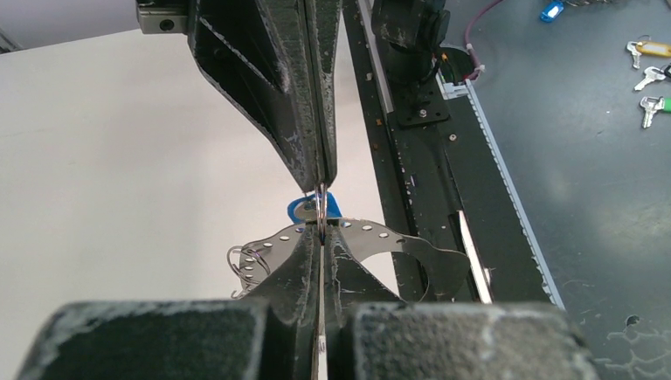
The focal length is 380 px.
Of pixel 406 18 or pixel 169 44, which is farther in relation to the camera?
pixel 169 44

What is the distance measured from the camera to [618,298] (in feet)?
1.27

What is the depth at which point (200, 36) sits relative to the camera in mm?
150

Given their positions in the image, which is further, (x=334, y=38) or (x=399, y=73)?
(x=399, y=73)

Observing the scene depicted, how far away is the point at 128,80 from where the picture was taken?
2.099 feet

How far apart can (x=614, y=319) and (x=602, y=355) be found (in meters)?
0.04

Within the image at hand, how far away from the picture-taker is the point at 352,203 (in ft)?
1.57

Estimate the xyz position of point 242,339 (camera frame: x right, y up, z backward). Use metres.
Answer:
(-0.008, -0.013, -0.032)

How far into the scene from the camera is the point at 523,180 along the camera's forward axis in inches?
18.27

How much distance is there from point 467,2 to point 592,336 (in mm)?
534

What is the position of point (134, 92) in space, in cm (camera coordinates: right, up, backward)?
(-34.2, 16.6, -62.4)

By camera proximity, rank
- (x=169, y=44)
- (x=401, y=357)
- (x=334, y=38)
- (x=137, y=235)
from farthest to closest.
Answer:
(x=169, y=44) → (x=137, y=235) → (x=334, y=38) → (x=401, y=357)

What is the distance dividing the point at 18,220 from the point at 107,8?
0.45 metres

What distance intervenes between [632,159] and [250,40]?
0.51 meters

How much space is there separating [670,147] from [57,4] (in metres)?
1.03

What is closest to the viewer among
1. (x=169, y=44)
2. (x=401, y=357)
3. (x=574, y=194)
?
(x=401, y=357)

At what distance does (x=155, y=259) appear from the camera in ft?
1.54

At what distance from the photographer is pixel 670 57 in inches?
20.88

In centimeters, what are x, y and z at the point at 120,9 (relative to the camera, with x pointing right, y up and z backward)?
(-42.9, 36.0, -72.9)

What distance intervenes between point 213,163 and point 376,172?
0.23 meters

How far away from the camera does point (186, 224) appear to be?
488 millimetres

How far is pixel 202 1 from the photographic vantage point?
0.457ft

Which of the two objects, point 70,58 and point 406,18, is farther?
point 70,58
